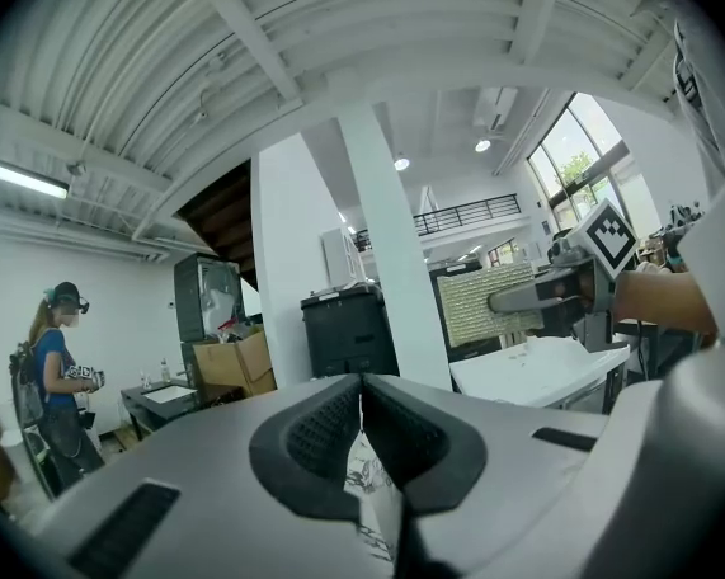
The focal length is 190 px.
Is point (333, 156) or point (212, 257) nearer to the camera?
point (212, 257)

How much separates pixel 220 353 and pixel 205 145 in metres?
1.936

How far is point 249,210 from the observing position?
211.8 centimetres

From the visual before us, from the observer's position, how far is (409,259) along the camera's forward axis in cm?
86.6

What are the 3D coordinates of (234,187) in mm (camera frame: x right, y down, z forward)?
(-1464, -1154, 1781)

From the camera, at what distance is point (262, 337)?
1267mm

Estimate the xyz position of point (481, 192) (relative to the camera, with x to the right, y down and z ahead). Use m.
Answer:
(4.420, -3.554, 5.941)

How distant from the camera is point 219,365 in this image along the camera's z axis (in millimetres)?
1101

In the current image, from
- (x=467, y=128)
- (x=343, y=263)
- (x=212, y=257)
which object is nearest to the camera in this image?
(x=212, y=257)

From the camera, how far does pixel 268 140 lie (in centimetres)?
131.8

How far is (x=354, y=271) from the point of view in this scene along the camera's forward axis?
8.948 ft

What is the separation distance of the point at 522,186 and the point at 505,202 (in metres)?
0.895

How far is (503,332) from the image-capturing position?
204mm

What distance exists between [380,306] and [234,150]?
186.8 centimetres

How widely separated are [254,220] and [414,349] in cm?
147.5

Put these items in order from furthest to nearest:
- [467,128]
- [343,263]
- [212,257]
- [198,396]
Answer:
1. [467,128]
2. [343,263]
3. [212,257]
4. [198,396]

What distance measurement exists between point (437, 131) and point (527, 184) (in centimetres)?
385.7

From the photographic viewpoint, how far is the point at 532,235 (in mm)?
5379

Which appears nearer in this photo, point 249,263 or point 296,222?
point 296,222

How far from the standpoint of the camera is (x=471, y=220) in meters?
6.107

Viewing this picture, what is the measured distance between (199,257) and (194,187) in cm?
77.6

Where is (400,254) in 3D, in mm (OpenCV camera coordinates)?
(178, -163, 875)

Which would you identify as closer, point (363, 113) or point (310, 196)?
point (363, 113)
